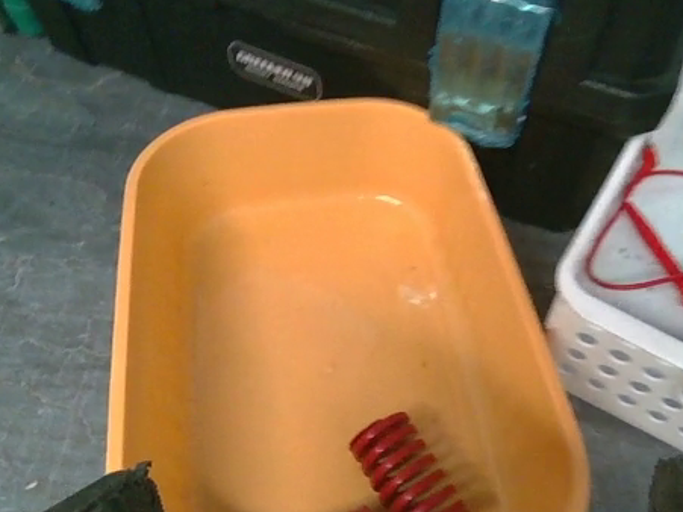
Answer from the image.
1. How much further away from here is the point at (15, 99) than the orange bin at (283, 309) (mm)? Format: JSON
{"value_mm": 105}
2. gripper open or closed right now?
It looks open, with the two dark tips far apart at the bottom corners.
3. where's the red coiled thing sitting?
It's in the orange tub, near the bottom of the view.
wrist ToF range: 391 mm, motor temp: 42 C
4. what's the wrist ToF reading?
391 mm
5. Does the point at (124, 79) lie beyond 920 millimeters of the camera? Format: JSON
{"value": false}
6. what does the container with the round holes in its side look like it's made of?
White plastic
